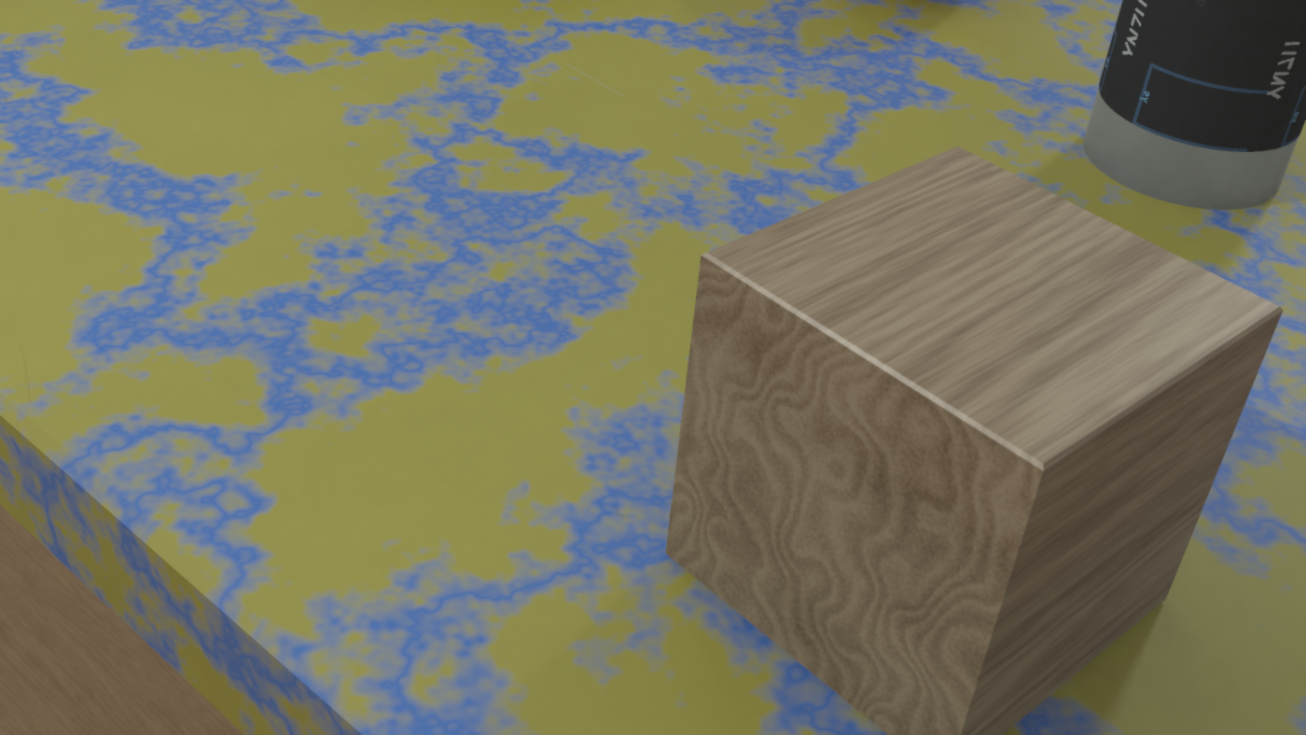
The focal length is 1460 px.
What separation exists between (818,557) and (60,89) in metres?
0.23

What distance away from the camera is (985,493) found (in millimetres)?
172

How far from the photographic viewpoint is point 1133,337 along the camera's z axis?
0.19m

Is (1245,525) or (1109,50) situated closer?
(1245,525)

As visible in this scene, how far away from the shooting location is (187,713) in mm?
1342

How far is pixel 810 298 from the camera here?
7.40 inches

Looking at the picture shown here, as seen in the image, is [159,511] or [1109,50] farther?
[1109,50]

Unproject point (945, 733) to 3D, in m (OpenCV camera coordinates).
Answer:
(0.039, 0.048, 0.192)

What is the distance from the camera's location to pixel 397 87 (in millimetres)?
352

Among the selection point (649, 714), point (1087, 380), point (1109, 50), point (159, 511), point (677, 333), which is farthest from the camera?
point (1109, 50)

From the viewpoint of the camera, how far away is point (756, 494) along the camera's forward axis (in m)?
0.20

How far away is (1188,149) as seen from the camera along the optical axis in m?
0.33

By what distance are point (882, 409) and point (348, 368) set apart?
4.54 inches

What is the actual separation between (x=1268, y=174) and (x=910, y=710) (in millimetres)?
197

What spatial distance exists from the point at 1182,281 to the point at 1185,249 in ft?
0.42

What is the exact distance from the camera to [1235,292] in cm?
19.8

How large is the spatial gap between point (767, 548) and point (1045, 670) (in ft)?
0.14

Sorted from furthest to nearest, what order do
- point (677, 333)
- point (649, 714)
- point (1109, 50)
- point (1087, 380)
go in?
point (1109, 50) > point (677, 333) > point (649, 714) > point (1087, 380)

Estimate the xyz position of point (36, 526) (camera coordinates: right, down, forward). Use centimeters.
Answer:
(-10.8, 2.8, 25.6)

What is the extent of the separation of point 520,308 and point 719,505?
8.3 cm

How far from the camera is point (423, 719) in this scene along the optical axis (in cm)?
19.8

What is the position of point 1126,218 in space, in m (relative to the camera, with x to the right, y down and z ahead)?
(0.107, -0.034, 0.329)
